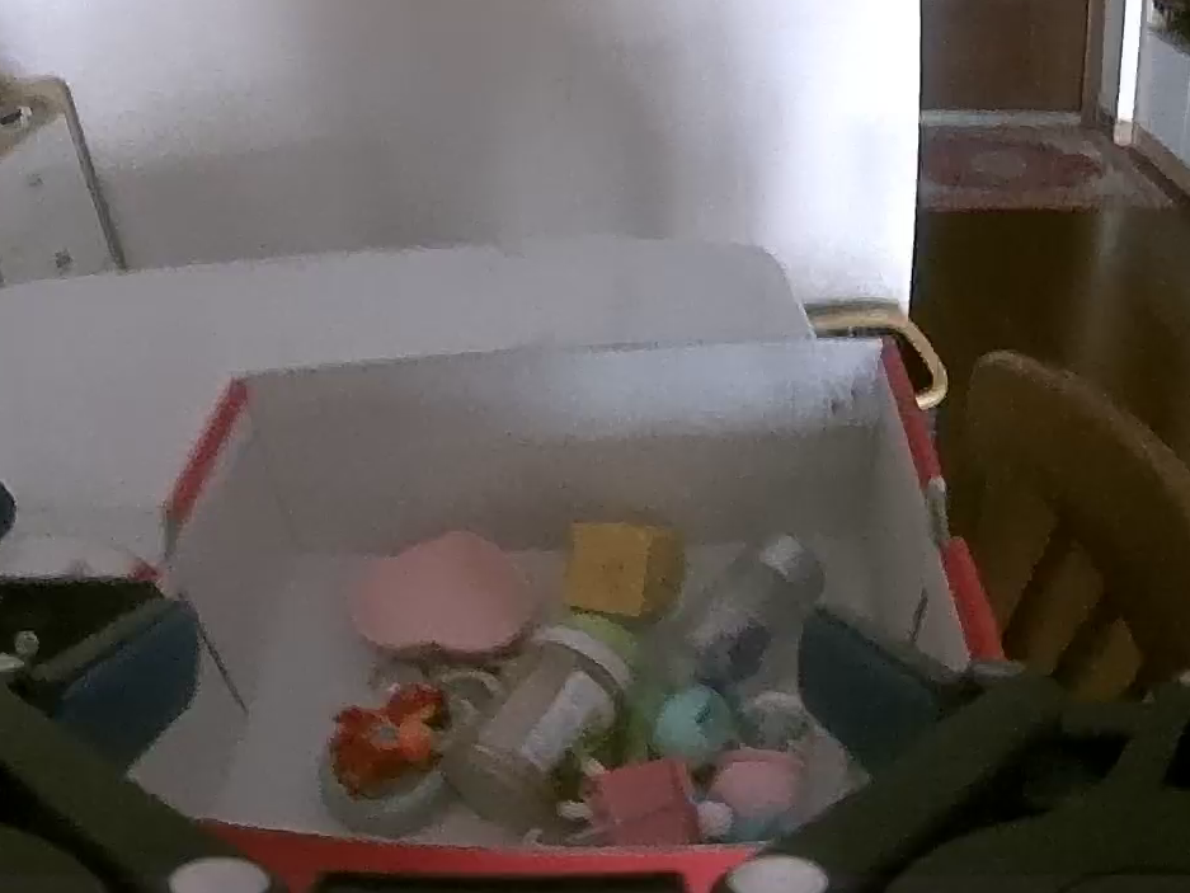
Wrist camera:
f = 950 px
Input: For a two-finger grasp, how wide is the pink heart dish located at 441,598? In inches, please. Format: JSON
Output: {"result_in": 3.1}
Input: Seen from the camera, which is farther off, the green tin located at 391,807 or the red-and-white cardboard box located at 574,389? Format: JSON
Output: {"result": "red-and-white cardboard box"}
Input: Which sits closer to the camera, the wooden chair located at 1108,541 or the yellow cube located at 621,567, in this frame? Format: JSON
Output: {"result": "yellow cube"}
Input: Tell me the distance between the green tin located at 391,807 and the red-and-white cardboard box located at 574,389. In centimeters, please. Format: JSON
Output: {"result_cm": 17.4}
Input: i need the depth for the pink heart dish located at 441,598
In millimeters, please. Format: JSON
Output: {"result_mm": 378}
